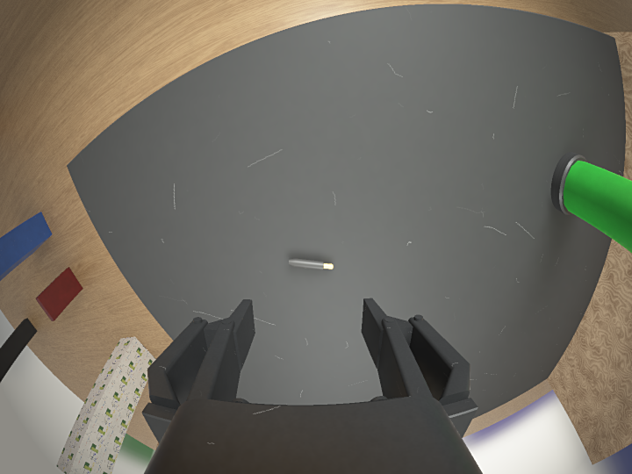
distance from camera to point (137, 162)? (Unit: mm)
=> approx. 216 millimetres
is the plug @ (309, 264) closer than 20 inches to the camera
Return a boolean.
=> true
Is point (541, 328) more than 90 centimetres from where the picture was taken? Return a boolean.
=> false
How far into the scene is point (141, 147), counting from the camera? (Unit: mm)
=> approx. 209 millimetres
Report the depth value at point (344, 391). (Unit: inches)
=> approx. 15.9 inches
